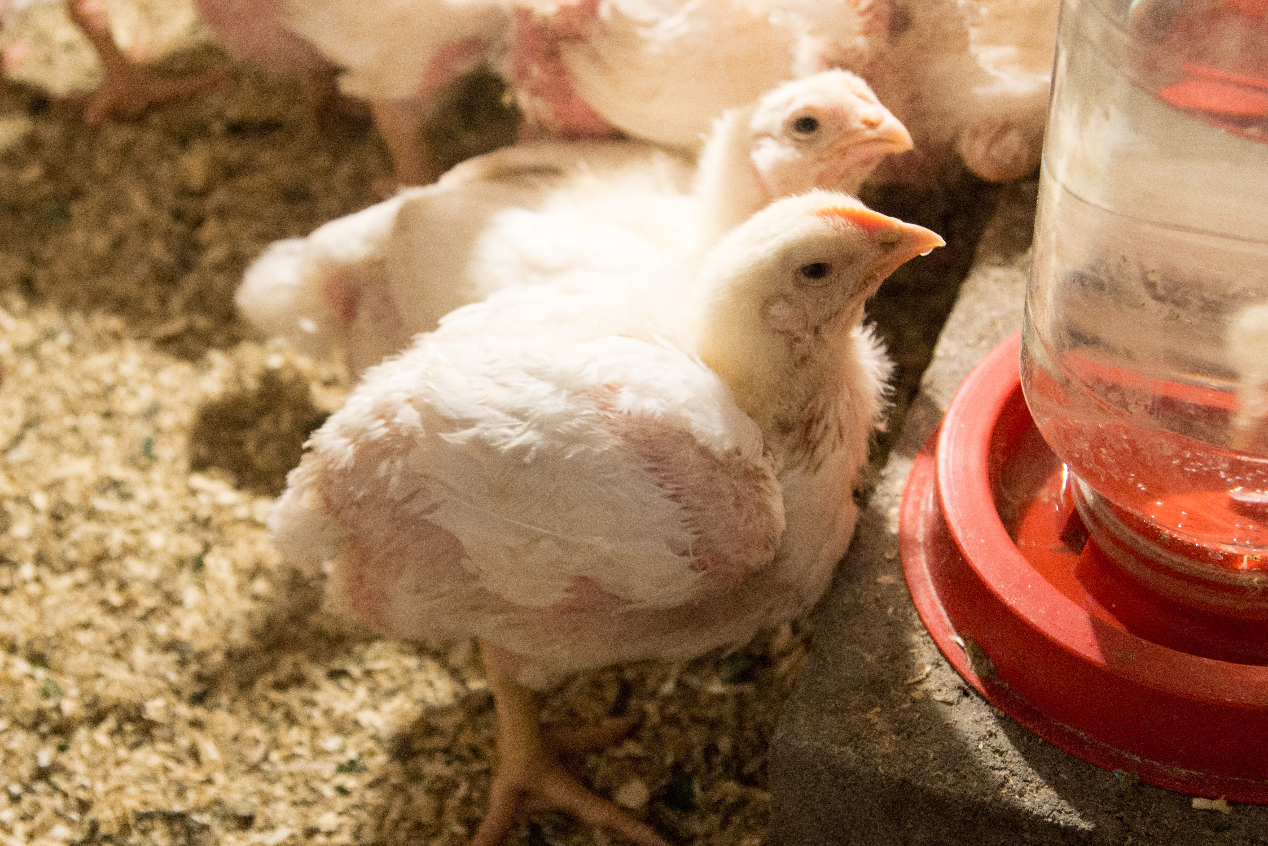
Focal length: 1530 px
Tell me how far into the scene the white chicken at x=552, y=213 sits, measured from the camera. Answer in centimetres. 49.5 centimetres, roughly.
